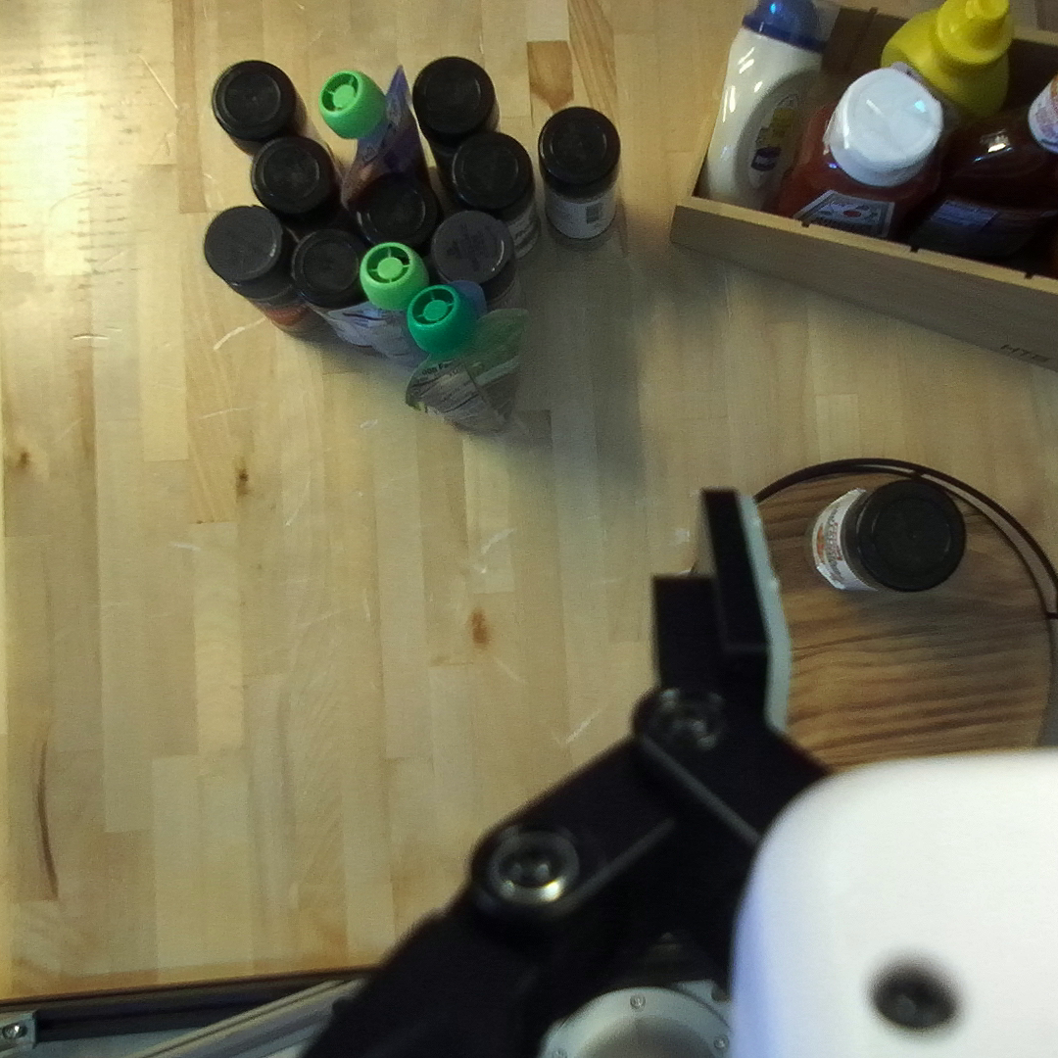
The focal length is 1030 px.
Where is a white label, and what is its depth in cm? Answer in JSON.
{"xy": [857, 215], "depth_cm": 57.4}
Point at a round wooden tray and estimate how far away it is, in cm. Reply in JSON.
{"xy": [923, 662], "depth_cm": 62.0}
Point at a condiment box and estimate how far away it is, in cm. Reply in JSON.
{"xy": [1008, 310], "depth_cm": 59.0}
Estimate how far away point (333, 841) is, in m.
0.624
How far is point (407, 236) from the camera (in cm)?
54.6
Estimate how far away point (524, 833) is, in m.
0.097
